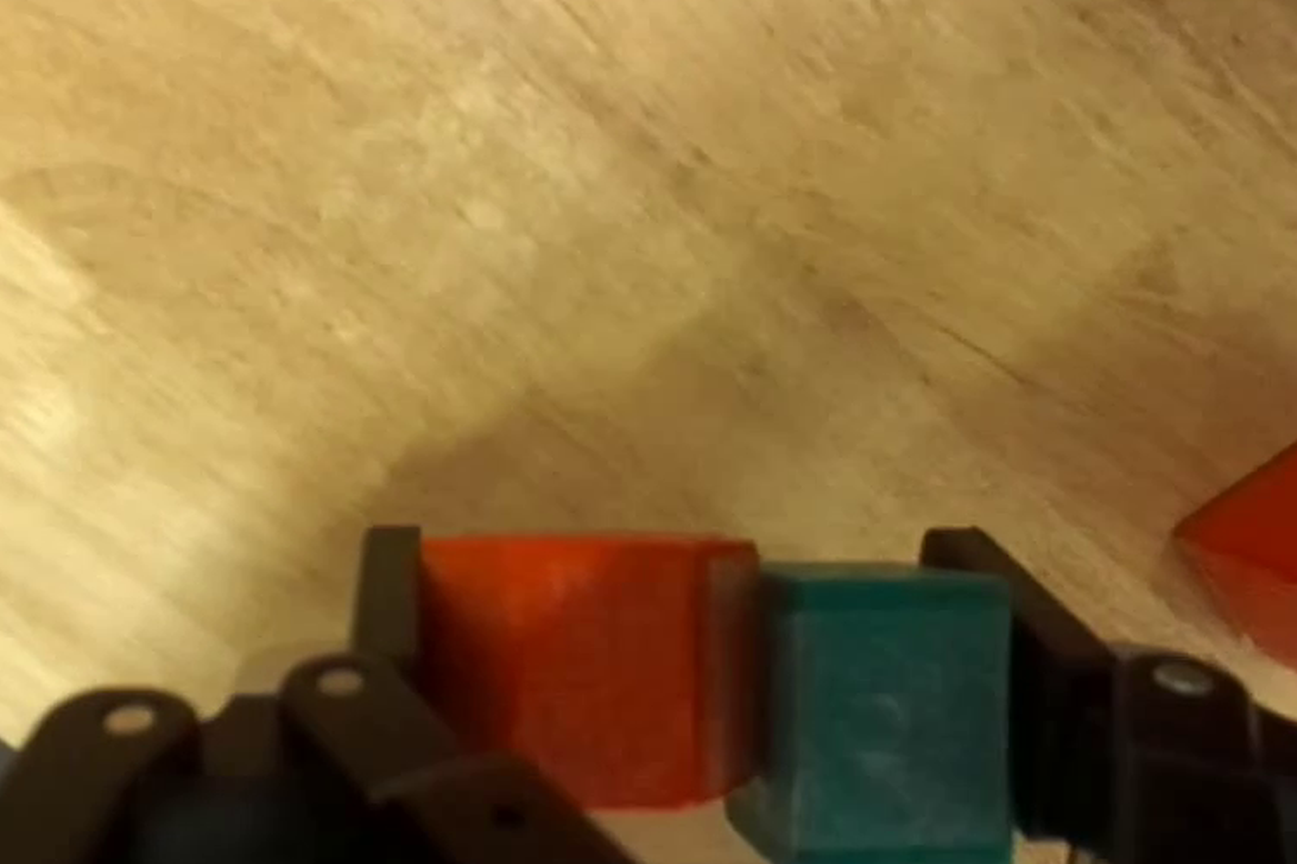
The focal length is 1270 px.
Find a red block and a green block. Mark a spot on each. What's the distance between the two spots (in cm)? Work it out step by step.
Red block: pixel (575, 655), depth ≈ 14.6 cm
Green block: pixel (888, 716), depth ≈ 14.1 cm
Difference across the image ≈ 3.5 cm
Depth difference = 14.6 - 14.1 = 0.5 cm
Distance = sqrt(difference across the image^2 + depth difference^2) = sqrt(3.5^2 + 0.5^2) = 3.5 cm
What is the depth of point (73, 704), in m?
0.113
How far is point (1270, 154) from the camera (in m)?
0.197
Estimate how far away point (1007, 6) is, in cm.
19.2
